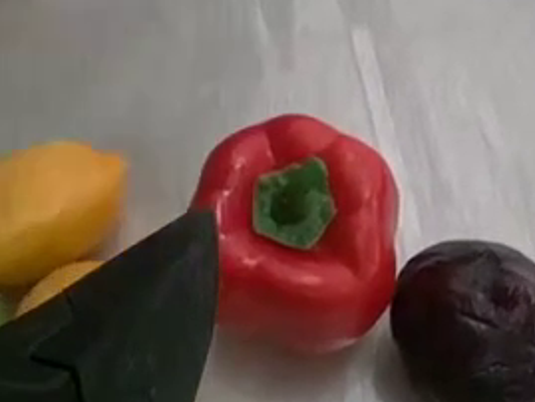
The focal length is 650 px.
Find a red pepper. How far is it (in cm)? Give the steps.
Pixel: (299, 192)
Opposite edges: (295, 116), (295, 349)
Size in the image = 349 - 116 = 233 px
Physical size: about 7.7 cm
Distance = focal length * physical size / size in the image = 650 * 7.7 / 233 = 21.5 cm
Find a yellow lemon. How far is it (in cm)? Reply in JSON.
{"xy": [28, 213], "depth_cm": 23.4}
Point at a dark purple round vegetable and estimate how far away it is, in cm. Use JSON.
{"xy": [470, 313], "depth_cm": 21.0}
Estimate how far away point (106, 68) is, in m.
0.333
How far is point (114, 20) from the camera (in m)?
0.354
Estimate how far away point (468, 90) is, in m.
0.333
